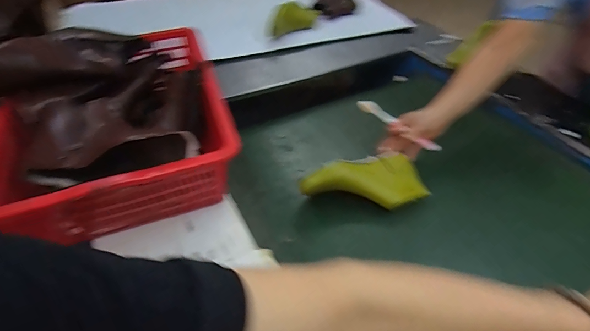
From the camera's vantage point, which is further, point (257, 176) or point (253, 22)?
point (253, 22)

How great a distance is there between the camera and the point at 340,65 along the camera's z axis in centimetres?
102.3

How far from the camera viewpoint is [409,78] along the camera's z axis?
1096 mm

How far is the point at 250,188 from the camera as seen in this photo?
0.672 metres

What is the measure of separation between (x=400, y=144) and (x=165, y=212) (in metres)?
0.522

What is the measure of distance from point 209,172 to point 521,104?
81.4 centimetres

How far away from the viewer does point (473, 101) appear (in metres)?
0.720

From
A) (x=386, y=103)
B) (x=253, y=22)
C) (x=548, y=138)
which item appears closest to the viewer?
(x=548, y=138)

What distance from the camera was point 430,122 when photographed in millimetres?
707

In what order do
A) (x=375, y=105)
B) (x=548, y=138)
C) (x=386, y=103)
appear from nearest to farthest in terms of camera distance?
(x=375, y=105) < (x=548, y=138) < (x=386, y=103)

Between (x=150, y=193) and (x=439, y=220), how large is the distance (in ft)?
1.605

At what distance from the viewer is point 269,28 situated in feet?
3.442

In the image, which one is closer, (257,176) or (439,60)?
(257,176)

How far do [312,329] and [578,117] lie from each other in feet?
3.032

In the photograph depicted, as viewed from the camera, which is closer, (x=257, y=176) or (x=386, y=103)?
(x=257, y=176)

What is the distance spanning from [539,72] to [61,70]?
113.4 cm

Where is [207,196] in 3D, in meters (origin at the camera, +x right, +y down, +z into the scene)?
(-0.149, 0.053, 0.559)

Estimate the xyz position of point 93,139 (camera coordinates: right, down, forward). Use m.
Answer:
(-0.304, -0.039, 0.493)

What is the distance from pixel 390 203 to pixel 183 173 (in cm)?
37.8

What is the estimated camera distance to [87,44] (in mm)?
629

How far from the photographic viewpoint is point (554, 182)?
2.568ft

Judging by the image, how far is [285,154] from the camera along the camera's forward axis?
76.2 centimetres

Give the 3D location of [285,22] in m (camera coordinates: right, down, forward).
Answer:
(-0.032, -0.457, 1.059)
